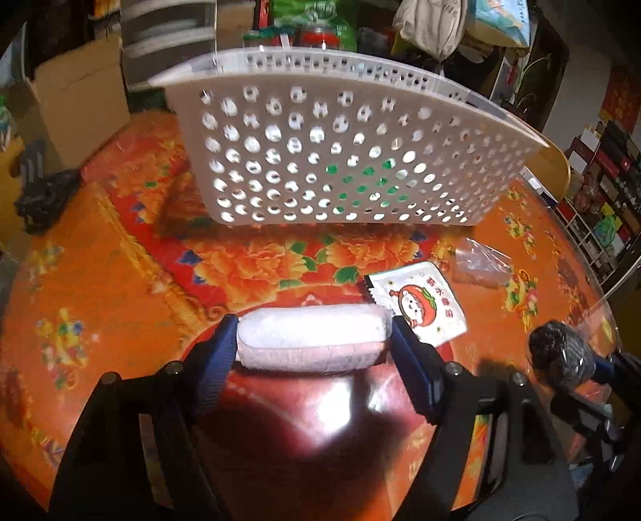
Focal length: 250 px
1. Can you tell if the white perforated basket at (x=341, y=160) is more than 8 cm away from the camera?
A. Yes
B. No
A
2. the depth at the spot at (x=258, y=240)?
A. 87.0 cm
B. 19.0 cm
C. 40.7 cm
B
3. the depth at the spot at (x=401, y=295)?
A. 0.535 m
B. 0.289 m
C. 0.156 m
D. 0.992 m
C
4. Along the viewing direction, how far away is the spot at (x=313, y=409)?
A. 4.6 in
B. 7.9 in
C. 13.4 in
A
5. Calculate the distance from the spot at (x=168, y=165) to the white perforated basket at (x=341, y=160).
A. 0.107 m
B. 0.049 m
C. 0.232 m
C
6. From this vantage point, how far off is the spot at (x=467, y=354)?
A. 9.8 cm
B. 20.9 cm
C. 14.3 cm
C
